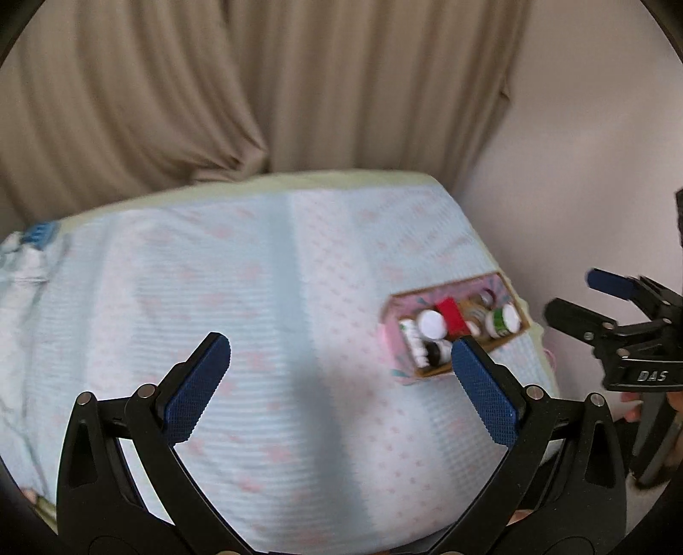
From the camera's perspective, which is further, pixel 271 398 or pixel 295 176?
pixel 295 176

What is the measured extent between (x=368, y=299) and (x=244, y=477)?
49.7 cm

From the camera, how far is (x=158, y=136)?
0.515 m

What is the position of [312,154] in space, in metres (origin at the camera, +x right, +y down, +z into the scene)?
(-0.094, -0.371, 0.812)

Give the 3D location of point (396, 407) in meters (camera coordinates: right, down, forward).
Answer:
(0.118, 0.296, 0.486)

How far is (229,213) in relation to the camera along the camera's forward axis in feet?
2.448

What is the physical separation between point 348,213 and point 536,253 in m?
0.641

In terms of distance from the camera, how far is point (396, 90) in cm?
64.6

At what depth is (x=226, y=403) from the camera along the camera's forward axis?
0.442 m

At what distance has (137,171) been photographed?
592 mm

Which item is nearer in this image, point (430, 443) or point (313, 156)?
point (430, 443)

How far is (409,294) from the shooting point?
1.776 ft

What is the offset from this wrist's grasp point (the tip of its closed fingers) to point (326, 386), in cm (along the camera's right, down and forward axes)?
(-2.9, 21.2, 37.0)

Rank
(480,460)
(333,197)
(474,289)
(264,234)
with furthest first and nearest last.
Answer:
1. (333,197)
2. (264,234)
3. (474,289)
4. (480,460)

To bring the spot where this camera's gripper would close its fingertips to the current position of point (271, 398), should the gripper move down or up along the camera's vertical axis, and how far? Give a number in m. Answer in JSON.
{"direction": "down", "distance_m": 0.231}

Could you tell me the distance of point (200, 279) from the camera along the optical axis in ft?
1.973

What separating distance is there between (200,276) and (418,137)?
833 mm

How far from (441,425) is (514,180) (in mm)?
783

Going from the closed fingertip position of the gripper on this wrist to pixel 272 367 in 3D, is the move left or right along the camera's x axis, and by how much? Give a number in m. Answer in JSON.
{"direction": "left", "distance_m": 0.141}

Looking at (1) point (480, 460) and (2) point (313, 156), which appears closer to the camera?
(1) point (480, 460)

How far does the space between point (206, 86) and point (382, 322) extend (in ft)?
2.333

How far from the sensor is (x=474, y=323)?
1.901ft

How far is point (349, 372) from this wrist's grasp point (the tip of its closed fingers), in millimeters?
438

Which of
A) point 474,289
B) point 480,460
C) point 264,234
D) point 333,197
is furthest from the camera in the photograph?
point 333,197

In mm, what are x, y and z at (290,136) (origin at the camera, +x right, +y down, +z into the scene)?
(-152, -391, 716)

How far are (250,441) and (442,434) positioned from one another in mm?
395

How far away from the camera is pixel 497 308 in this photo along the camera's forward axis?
560 millimetres
